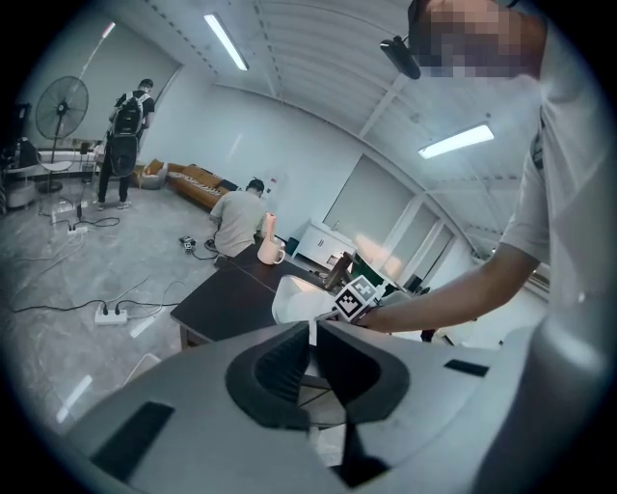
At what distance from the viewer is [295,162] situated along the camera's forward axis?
9.044 feet

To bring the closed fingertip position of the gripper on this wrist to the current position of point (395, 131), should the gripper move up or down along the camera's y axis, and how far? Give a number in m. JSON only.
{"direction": "up", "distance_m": 2.051}

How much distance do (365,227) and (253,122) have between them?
11.389 ft

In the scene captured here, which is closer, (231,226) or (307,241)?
(231,226)

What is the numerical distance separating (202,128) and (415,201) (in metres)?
5.38

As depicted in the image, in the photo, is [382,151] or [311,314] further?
[382,151]

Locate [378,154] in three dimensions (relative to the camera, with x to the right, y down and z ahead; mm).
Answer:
(1455, -2019, 2683)

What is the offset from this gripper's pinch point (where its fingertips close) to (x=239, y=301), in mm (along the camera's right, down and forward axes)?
(-190, 83, 225)

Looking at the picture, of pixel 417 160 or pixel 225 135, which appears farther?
pixel 225 135

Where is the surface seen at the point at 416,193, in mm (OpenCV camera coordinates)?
(2508, -1291, 2897)

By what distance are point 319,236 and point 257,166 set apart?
2.01 meters

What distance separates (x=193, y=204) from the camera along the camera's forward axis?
8.085 ft

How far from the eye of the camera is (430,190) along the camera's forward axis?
2569 mm

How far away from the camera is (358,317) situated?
304 mm

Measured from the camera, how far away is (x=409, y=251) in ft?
10.77

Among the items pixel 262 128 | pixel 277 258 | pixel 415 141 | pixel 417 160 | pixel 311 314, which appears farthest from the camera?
pixel 262 128

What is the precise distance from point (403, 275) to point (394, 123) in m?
3.40

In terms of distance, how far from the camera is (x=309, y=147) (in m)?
2.66

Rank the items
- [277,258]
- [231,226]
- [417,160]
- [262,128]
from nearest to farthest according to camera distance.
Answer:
[277,258] → [231,226] → [417,160] → [262,128]

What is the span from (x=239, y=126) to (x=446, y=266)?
629.3 cm

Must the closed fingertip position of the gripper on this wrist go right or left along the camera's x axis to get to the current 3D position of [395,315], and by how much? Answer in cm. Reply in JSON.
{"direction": "right", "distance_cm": 16.7}

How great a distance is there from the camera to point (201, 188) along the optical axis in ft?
7.78

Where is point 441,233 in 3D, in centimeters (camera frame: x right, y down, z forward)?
(341.1, -38.7, 307.3)

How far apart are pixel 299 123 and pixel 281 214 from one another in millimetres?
2033

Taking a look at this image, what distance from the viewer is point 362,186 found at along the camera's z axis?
2905 millimetres

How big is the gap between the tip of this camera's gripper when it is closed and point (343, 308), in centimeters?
23.5

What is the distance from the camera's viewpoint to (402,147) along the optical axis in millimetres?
2168
